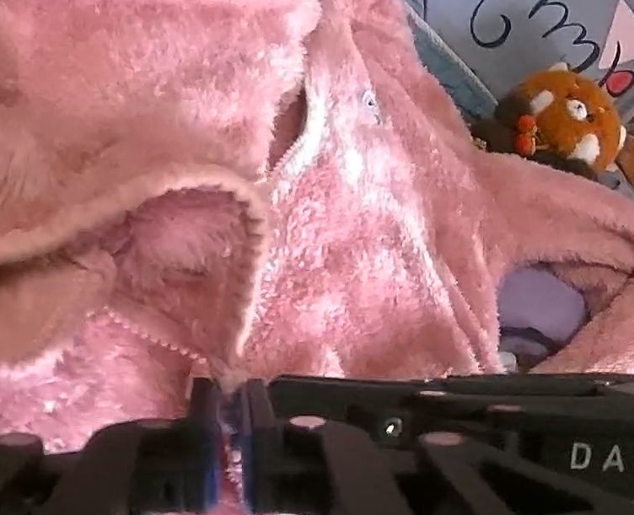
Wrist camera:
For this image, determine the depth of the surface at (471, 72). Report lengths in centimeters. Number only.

78.8

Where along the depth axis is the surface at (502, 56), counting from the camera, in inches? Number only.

31.1

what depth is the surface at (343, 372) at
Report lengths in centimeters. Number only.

27.1

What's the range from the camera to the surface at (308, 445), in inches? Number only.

4.0

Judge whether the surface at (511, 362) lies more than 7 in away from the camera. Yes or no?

yes

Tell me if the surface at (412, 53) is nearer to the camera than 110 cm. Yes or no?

yes

